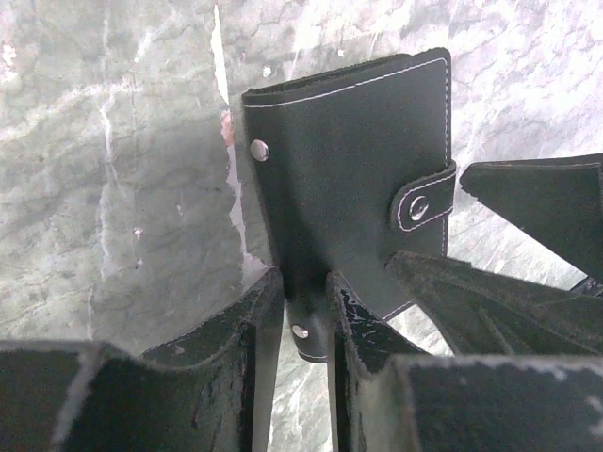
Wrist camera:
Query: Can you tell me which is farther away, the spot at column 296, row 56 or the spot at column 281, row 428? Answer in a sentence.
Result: It's the spot at column 281, row 428.
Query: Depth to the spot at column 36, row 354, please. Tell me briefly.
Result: 3.5 centimetres, roughly.
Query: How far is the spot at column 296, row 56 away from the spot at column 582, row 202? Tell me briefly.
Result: Just about 11.8 centimetres.
